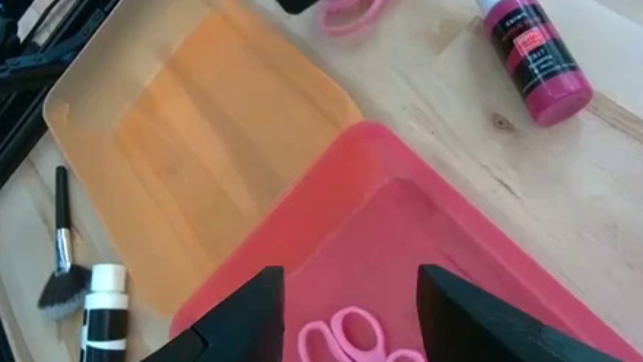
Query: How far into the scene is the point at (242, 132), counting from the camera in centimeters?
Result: 39.5 cm
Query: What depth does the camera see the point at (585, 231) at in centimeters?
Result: 26.3 cm
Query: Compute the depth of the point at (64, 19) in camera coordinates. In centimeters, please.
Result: 52.1 cm
